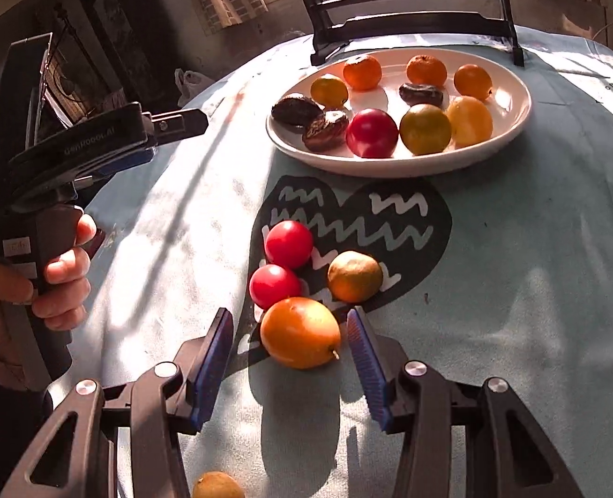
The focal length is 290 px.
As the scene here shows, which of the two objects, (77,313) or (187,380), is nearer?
(187,380)

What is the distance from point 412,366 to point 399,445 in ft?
0.19

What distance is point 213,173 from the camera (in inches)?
11.66

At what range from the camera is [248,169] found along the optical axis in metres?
0.28

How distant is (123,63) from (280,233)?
77.15 inches

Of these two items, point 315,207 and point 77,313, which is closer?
point 77,313

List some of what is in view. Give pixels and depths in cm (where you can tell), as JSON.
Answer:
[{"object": "large orange fruit", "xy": [300, 332], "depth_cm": 12.3}, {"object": "white plate", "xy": [517, 122]}, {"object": "red fruit", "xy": [370, 133], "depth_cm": 18.6}]

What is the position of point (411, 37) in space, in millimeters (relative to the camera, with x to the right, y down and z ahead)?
(212, -409, 423)

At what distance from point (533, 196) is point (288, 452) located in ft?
0.70

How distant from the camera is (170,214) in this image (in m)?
0.28

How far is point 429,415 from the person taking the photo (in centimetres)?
5.9

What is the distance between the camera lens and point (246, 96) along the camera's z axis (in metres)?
0.41

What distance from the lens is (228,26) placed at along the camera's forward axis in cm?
87.8

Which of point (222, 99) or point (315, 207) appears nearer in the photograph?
point (315, 207)

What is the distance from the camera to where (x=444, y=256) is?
0.497ft

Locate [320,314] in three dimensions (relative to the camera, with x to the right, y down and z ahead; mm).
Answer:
(6, 30, 129)

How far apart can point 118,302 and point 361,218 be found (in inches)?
8.75

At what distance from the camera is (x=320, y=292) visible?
0.17 m
